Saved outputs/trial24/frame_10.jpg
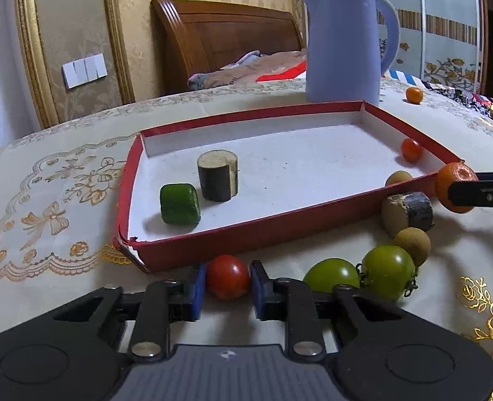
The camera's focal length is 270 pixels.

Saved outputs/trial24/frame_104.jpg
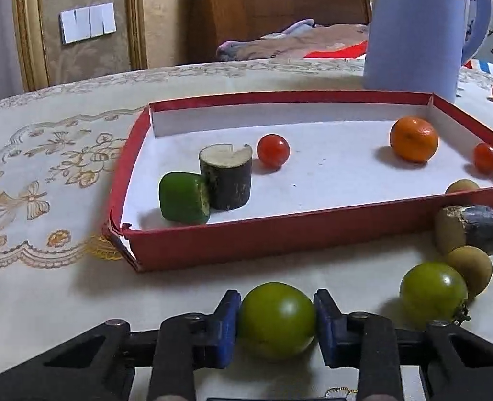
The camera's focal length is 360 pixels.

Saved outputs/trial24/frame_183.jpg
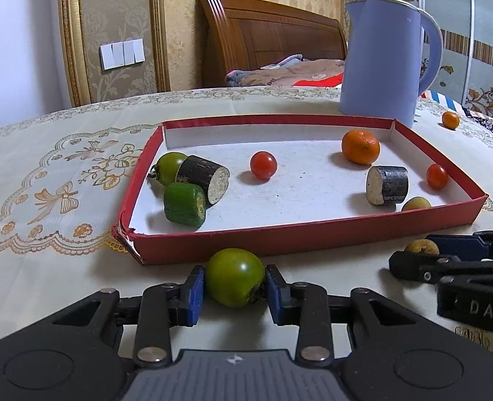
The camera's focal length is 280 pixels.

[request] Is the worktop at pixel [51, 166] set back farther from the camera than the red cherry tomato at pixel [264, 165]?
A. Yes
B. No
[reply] A.
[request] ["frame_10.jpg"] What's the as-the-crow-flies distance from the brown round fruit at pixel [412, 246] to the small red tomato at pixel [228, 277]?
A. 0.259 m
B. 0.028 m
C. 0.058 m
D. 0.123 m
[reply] D.
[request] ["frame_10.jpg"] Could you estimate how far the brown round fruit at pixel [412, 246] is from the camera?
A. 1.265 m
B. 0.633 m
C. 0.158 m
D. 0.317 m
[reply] C.
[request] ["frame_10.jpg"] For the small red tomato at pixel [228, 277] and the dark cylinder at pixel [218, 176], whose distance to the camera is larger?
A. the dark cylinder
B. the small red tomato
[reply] A.
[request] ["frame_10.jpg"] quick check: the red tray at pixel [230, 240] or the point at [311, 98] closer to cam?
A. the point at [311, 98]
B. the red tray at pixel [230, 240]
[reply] B.
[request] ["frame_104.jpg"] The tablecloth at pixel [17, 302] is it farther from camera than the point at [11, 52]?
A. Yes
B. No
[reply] B.
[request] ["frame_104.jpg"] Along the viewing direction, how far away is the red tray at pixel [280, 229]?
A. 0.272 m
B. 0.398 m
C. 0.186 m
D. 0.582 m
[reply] C.
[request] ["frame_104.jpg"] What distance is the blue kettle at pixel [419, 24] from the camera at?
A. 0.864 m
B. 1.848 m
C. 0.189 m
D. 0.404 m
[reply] D.
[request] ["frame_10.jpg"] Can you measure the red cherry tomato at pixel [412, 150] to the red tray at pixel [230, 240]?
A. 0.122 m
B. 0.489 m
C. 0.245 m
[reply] C.
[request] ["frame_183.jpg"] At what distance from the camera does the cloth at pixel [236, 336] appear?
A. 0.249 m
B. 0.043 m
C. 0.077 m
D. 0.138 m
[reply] D.
